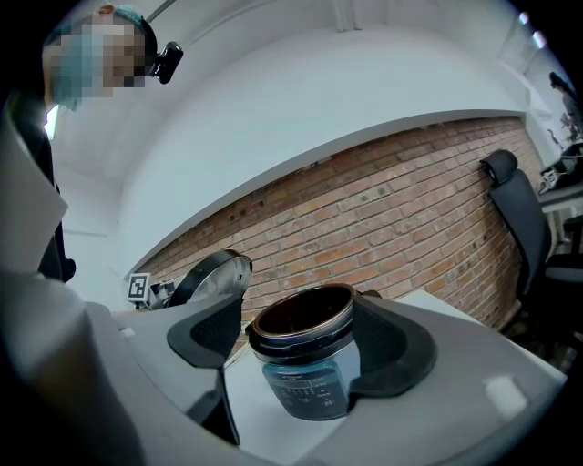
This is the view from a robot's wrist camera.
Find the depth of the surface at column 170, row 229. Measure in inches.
The depth is 27.2 inches.

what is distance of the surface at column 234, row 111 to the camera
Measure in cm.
63.6 centimeters.

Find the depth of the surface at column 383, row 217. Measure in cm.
Approximately 50.6 centimeters.

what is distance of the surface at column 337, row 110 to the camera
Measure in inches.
It's about 18.0 inches away.

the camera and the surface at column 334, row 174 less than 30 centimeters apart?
nope

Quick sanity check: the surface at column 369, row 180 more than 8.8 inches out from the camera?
yep

